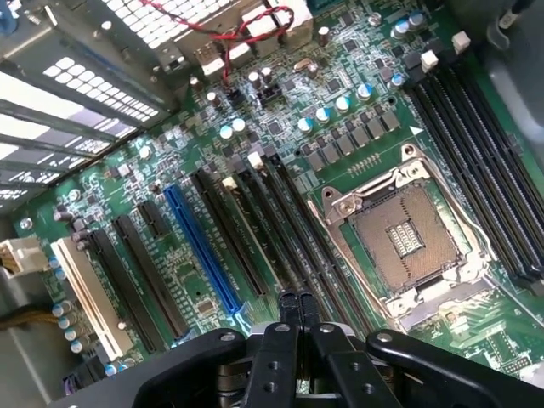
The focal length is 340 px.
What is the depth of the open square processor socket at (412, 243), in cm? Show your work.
Real size ~ 8.5 cm
Edge pixels: (372, 180), (450, 302)
Apparent size = sqrt((450 - 372)**2 + (302 - 180)**2) = 145 px
Distance from the camera = focal length * real size / apparent size = 340 * 8.5 / 145 = 19.9 cm
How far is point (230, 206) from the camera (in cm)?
21.8
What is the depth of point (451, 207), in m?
0.20
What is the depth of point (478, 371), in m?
0.08
